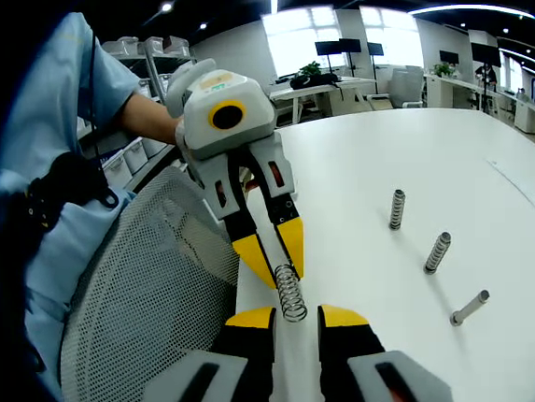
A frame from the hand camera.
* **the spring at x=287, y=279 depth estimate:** 14 centimeters
